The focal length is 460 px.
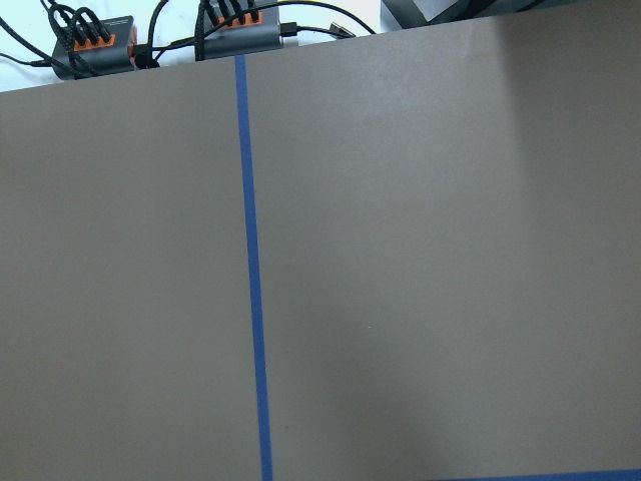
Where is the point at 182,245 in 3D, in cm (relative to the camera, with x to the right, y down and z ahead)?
(-12.9, 0.6, 43.1)

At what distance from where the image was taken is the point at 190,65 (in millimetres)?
439

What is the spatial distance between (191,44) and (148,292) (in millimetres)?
281

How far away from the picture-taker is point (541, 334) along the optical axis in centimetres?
39.5

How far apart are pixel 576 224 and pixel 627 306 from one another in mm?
80

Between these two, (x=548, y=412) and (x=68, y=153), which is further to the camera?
(x=68, y=153)

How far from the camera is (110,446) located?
0.428m

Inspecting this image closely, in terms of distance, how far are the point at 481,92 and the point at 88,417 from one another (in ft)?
1.532

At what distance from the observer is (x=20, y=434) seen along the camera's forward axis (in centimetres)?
43.8

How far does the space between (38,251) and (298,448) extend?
12.17 inches

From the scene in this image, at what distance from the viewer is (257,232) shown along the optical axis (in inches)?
16.69

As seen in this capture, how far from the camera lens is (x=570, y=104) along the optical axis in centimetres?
40.1

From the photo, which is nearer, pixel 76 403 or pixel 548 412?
pixel 548 412

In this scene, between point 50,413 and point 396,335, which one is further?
point 50,413

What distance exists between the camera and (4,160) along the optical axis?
0.453m

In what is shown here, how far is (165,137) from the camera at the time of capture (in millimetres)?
437

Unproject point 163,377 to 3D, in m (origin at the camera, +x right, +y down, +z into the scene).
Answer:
(-0.145, 0.128, 0.426)

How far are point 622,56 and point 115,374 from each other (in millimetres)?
536

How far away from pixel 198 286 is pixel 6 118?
25.8cm

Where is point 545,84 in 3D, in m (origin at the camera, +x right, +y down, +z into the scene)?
(0.197, -0.135, 0.405)

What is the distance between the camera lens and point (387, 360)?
1.334ft
